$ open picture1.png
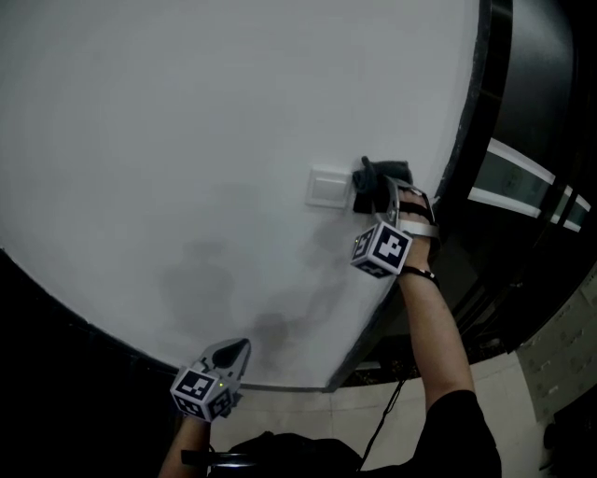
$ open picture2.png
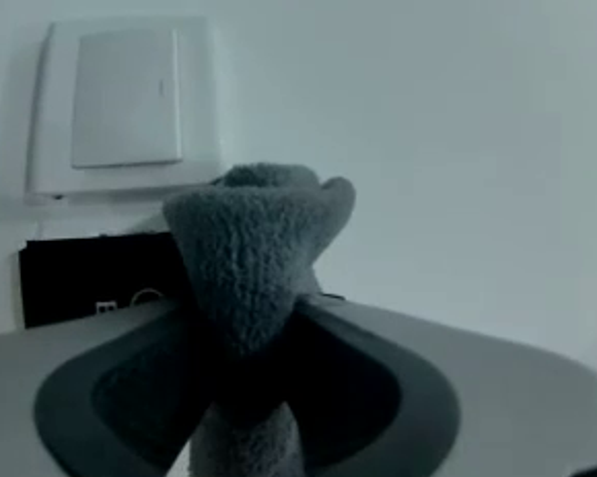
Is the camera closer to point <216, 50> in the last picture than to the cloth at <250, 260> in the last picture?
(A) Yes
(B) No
B
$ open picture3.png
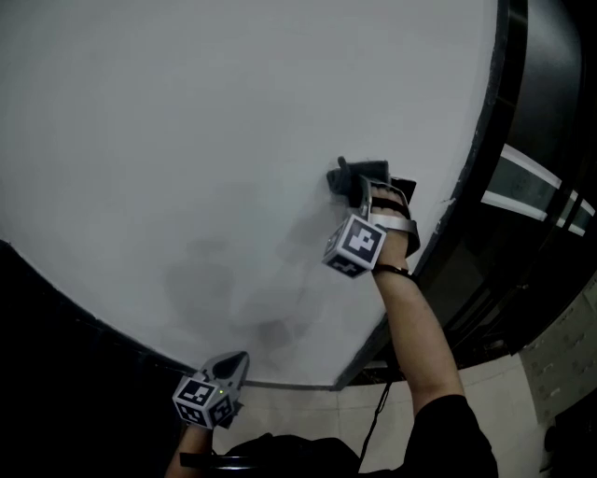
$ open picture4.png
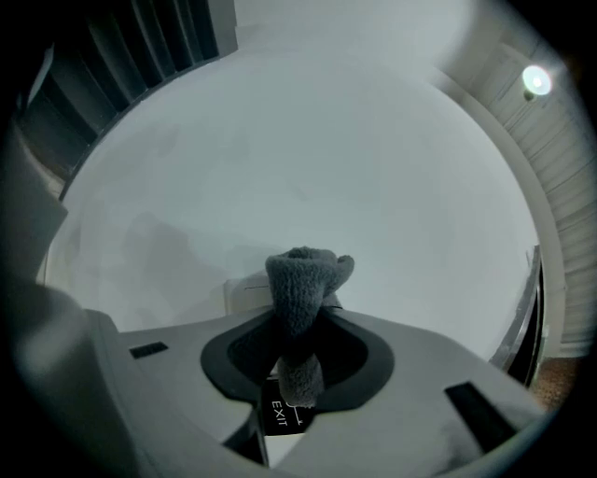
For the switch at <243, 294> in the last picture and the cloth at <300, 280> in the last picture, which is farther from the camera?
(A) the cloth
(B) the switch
B
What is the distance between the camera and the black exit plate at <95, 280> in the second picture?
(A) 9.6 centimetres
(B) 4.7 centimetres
A
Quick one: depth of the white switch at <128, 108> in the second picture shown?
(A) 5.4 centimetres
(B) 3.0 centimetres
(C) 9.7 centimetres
C
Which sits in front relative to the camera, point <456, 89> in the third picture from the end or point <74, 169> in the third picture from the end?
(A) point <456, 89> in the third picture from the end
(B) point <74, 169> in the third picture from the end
B
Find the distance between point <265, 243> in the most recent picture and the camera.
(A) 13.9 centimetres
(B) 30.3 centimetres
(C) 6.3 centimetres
A
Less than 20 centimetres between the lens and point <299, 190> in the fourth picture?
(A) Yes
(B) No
A
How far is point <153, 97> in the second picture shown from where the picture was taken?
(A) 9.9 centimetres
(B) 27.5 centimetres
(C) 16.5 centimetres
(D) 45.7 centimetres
A
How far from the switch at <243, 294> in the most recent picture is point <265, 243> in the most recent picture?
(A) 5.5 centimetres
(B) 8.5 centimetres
A
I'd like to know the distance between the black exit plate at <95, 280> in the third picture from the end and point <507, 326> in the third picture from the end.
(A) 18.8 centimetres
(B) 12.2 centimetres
A
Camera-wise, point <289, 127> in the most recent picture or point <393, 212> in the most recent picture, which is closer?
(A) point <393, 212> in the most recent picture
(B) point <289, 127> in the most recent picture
A
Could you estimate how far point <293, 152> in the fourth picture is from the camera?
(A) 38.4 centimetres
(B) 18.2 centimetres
B
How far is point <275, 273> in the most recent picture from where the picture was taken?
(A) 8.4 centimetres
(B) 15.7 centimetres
A
